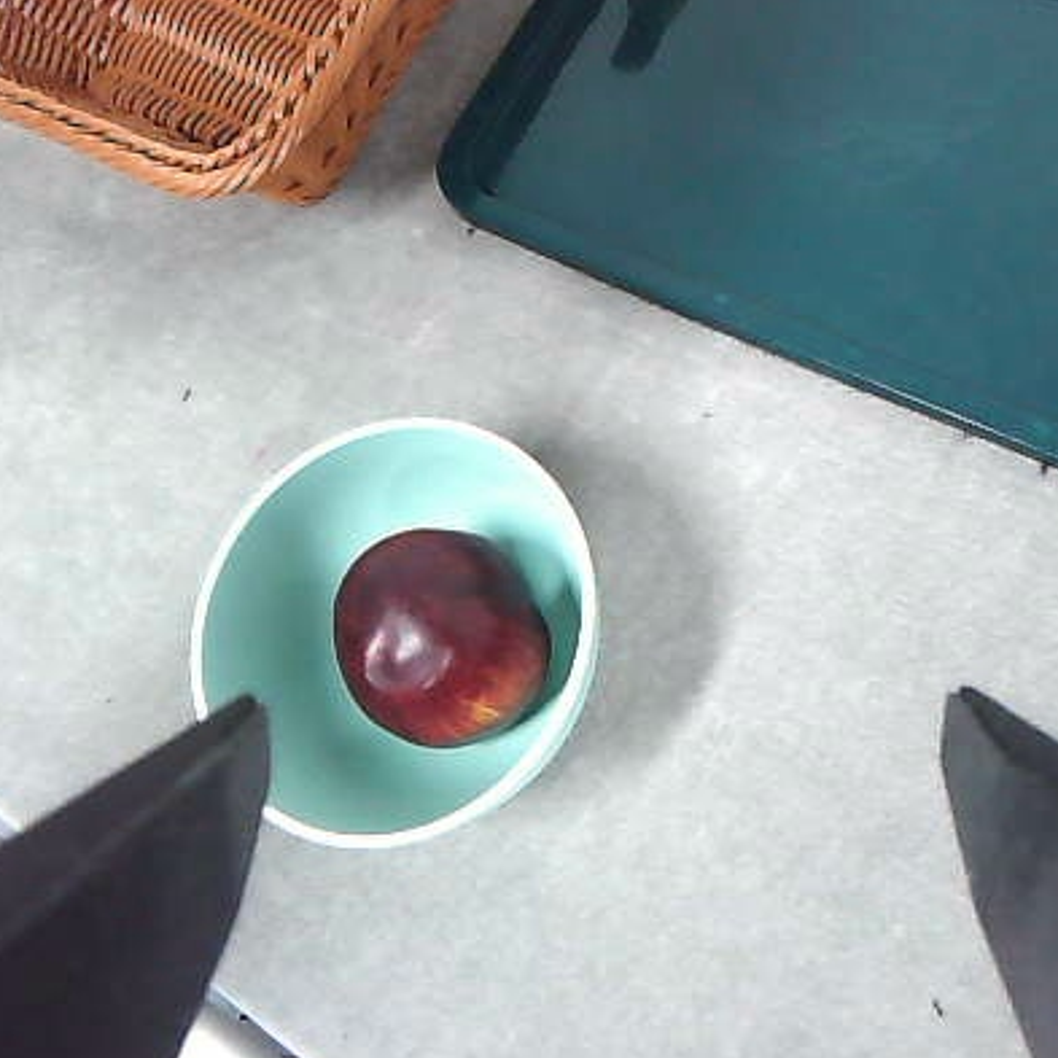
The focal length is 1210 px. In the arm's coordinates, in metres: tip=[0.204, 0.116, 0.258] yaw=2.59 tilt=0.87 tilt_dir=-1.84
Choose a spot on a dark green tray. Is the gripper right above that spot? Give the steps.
Dark green tray: at (895, 152)
Going straight down, the gripper lands at: (876, 919)
Gap right in the image ≈ 0.030 m
Gap up in the image ≈ 0.236 m
Image right, in the arm's axes = (cos(yaw), sin(yaw)) = (cos(2.59), sin(2.59)) = (-0.852, 0.524)
Image up, in the arm's axes = (-sin(yaw), cos(yaw)) = (-0.524, -0.852)
Move = gap right * image right + gap up * image up = 0.030 * (-0.852, 0.524) + 0.236 * (-0.524, -0.852) = (-0.149, -0.185) m
New position = tip + move = (0.204, 0.116) + (-0.149, -0.185) = (0.055, -0.069) m
Distance to move = sqrt((-0.149)^2 + (-0.185)^2) = 0.238 m
Lined up (within 0.02 m)? 0.238 >= 0.02, so no
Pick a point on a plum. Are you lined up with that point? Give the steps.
Plum: at (442, 636)
Going straight down, the gripper lands at: (876, 919)
Gap right in the image ≈ -0.102 m
Gap up in the image ≈ 0.068 m
Image right, in the arm's axes = (cos(yaw), sin(yaw)) = (cos(2.59), sin(2.59)) = (-0.852, 0.524)
Image up, in the arm's axes = (-sin(yaw), cos(yaw)) = (-0.524, -0.852)
Move = gap right * image right + gap up * image up = -0.102 * (-0.852, 0.524) + 0.068 * (-0.524, -0.852) = (0.051, -0.111) m
New position = tip + move = (0.204, 0.116) + (0.051, -0.111) = (0.255, 0.005) m
Distance to move = sqrt(0.051^2 + (-0.111)^2) = 0.122 m
Lined up (within 0.02 m)? 0.122 >= 0.02, so no
